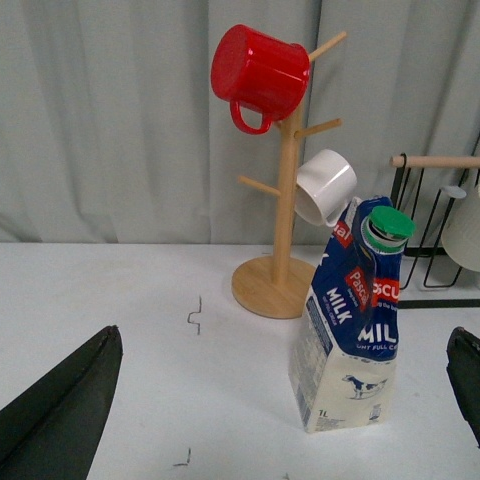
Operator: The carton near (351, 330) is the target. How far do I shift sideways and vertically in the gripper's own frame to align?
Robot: It's 75 mm to the right and 138 mm down in the gripper's frame.
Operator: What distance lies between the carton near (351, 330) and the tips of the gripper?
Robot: That's about 219 mm.
